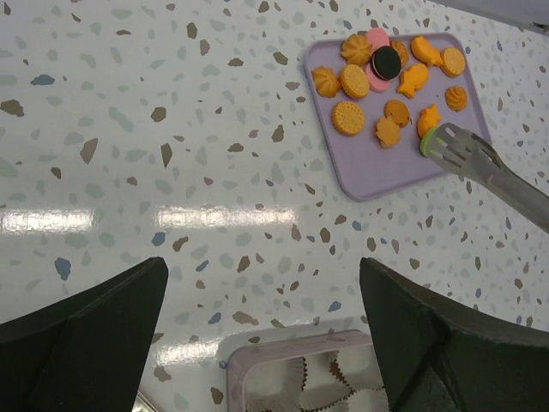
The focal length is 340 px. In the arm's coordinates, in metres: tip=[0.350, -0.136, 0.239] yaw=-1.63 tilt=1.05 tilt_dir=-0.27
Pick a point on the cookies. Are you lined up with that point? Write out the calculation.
Cookies: at (386, 86)
Going straight down, the gripper lands at: (193, 264)
Offset right in the picture ≈ 0.256 m
Offset up in the picture ≈ 0.254 m
Picture right, in the arm's axes = (cos(yaw), sin(yaw)) = (cos(-1.63), sin(-1.63)) = (-0.059, -0.998)
Picture up, in the arm's axes = (-sin(yaw), cos(yaw)) = (0.998, -0.059)
Move = offset right × picture right + offset up × picture up = 0.256 × (-0.059, -0.998) + 0.254 × (0.998, -0.059) = (0.238, -0.270) m
Target = tip + move = (0.350, -0.136) + (0.238, -0.270) = (0.588, -0.406) m
Length of the move = √(0.238² + (-0.270)²) = 0.360 m
Lined up (within 0.02 m)? 0.360 ≥ 0.02, so no
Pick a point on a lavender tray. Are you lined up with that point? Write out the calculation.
Lavender tray: at (369, 176)
Going straight down, the gripper lands at: (193, 264)
Offset right in the picture ≈ 0.227 m
Offset up in the picture ≈ 0.120 m
Picture right, in the arm's axes = (cos(yaw), sin(yaw)) = (cos(-1.63), sin(-1.63)) = (-0.059, -0.998)
Picture up, in the arm's axes = (-sin(yaw), cos(yaw)) = (0.998, -0.059)
Move = offset right × picture right + offset up × picture up = 0.227 × (-0.059, -0.998) + 0.120 × (0.998, -0.059) = (0.106, -0.234) m
Target = tip + move = (0.350, -0.136) + (0.106, -0.234) = (0.456, -0.370) m
Length of the move = √(0.106² + (-0.234)²) = 0.257 m
Lined up (within 0.02 m)? 0.257 ≥ 0.02, so no
